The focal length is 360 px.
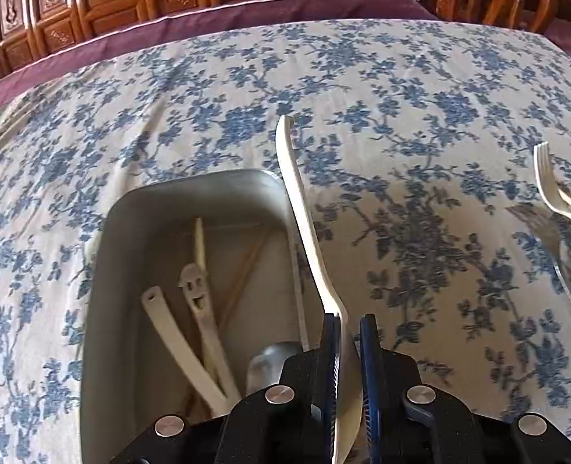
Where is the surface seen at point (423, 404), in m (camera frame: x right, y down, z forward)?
(0.030, 0.040, 0.070)

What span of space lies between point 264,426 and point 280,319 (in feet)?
0.500

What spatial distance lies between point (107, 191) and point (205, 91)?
172 mm

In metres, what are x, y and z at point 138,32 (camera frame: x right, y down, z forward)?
(-0.472, -0.592, 0.905)

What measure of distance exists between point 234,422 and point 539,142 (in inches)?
15.31

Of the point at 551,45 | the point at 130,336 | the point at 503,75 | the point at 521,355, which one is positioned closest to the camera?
the point at 521,355

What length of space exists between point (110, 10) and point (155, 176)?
1.083 meters

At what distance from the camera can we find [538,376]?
0.172 meters

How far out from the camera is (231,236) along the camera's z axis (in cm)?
26.2

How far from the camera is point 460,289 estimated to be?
218mm

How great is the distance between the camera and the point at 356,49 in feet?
1.444

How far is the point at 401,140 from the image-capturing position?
315 millimetres

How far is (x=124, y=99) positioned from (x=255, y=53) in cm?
18.7

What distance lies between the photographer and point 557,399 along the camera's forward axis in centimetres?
15.9

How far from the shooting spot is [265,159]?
1.028 ft

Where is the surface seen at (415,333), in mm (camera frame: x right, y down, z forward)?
(79, 64, 204)

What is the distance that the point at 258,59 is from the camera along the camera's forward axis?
1.445 ft

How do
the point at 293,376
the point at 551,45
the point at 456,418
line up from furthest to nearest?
the point at 551,45, the point at 293,376, the point at 456,418

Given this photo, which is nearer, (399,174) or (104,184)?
(399,174)

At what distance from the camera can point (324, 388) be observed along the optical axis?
0.270 ft

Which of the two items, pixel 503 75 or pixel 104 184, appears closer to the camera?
pixel 104 184

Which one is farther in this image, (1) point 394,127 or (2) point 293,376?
(1) point 394,127

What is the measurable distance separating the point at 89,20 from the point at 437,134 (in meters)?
1.264
